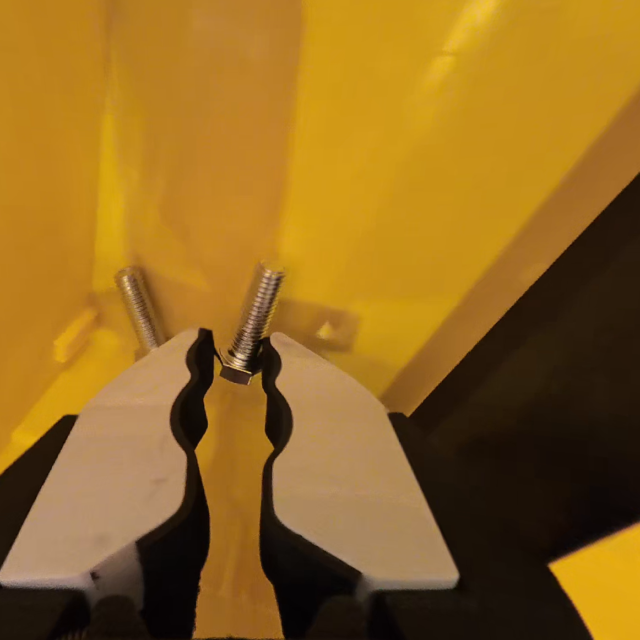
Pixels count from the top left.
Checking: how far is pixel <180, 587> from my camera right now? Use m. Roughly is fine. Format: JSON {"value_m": 0.07}
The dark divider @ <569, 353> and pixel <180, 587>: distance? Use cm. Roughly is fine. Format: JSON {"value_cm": 10}
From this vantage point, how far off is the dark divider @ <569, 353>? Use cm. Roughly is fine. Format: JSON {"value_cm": 12}
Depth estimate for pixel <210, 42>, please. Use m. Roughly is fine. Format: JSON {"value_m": 0.11}
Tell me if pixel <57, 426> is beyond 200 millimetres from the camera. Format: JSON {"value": false}
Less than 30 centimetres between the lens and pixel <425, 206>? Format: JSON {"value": true}
